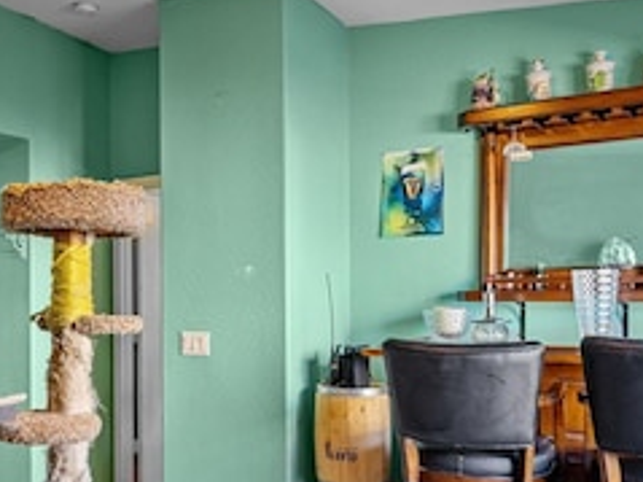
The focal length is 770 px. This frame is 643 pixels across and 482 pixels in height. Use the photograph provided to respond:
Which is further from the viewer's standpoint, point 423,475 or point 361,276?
point 361,276

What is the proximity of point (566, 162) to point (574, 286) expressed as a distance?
25.5 inches

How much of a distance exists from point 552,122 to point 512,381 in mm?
1755

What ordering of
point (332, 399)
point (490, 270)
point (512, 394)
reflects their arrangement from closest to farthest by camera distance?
point (512, 394), point (332, 399), point (490, 270)

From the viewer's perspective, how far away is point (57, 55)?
4.24 meters

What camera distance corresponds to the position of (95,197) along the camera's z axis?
2199 mm

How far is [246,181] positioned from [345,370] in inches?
37.9

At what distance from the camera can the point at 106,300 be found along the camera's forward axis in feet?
15.3

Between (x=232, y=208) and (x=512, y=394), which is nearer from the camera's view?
(x=512, y=394)

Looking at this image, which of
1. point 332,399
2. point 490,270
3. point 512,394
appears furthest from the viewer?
point 490,270

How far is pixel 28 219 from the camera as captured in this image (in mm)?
2142

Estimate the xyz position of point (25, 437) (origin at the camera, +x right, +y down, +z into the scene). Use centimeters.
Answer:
(-86, 57, 207)

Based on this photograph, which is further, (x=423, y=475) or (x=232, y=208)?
(x=232, y=208)

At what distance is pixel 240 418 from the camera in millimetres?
3480

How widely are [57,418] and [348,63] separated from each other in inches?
108

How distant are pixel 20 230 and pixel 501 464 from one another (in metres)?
1.77

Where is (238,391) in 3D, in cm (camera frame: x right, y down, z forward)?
(-40, 70, 350)

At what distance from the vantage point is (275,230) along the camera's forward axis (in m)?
3.48

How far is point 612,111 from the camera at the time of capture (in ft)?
12.8

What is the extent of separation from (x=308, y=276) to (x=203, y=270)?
0.50 m

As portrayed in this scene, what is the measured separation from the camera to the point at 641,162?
3882mm

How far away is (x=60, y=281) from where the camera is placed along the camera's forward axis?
2.28m

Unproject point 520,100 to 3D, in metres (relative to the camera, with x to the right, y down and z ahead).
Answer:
(0.91, -0.65, 4.07)
